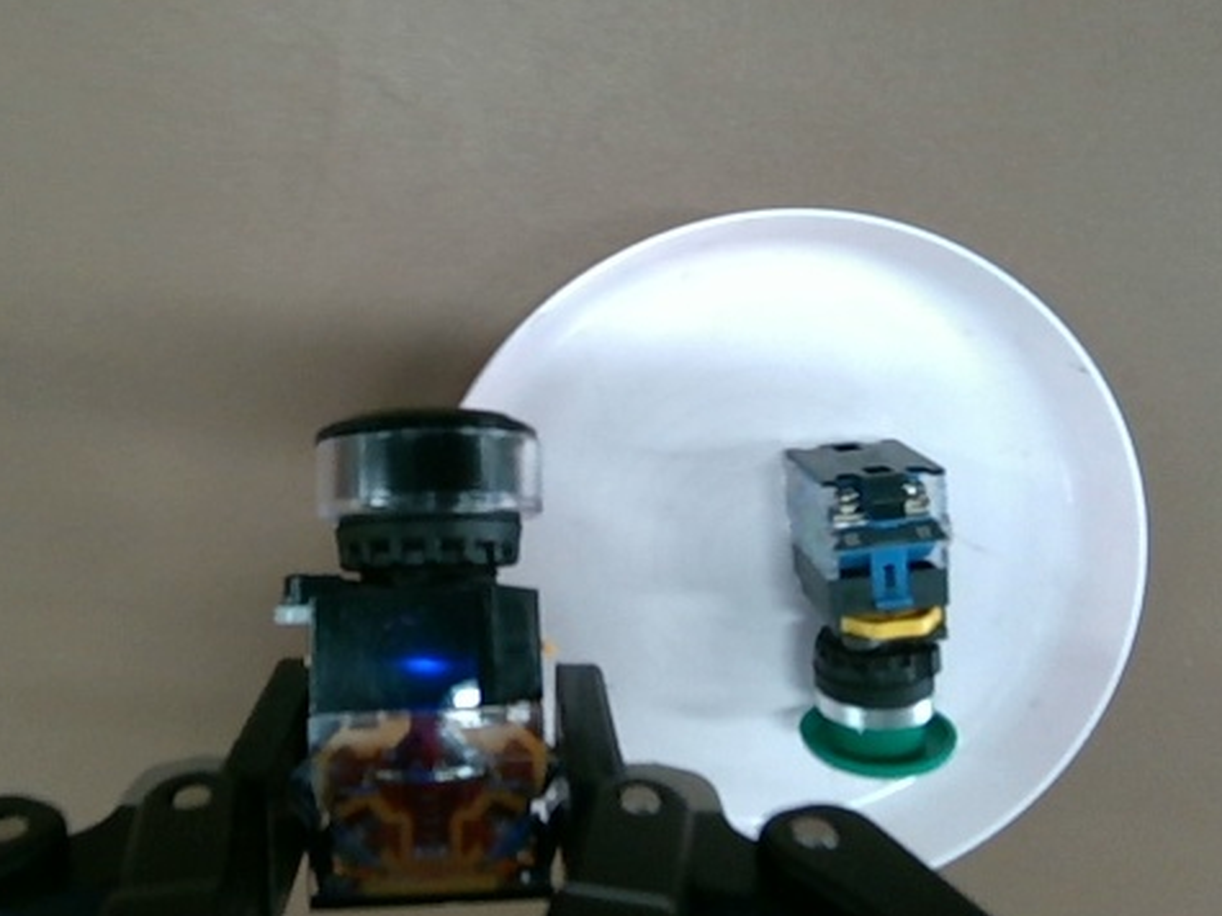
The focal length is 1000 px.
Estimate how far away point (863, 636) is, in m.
0.234
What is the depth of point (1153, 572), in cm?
27.2
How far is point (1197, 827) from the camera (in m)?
0.282
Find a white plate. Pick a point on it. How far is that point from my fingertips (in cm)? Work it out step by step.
Where the fingertips would meet: at (445, 724), depth ≈ 16.4 cm
White plate: at (742, 338), depth ≈ 25.8 cm
Forward = object depth - fingertip depth = 25.8 - 16.4 = 9.4 cm
Right of the fingertips ≈ 7.1 cm
Down from the fingertips ≈ -6.6 cm
Straight-line distance = sqrt(forward^2 + right^2 + down^2) = sqrt(9.4^2 + 7.1^2 + (-6.6)^2) = 13.5 cm
